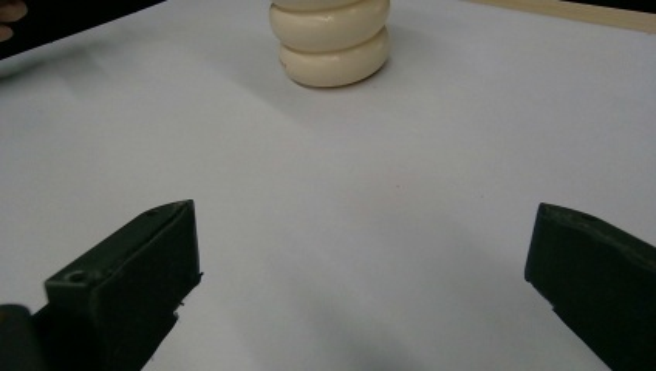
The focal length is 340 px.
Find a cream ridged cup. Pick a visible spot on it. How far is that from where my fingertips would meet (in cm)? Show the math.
Where the fingertips would meet: at (354, 205), depth ~ 11.2 cm
Cream ridged cup: at (331, 31), depth ~ 25.4 cm
Ahead = object depth - fingertip depth = 25.4 - 11.2 = 14.2 cm
Right of the fingertips ~ -0.6 cm
Down from the fingertips ~ -12.3 cm
Distance = sqrt(ahead**2 + right**2 + down**2) = sqrt(14.2**2 + (-0.6)**2 + (-12.3)**2) = 18.8 cm
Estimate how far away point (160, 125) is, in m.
0.30
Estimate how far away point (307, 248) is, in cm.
18.9
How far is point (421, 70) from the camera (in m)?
0.30
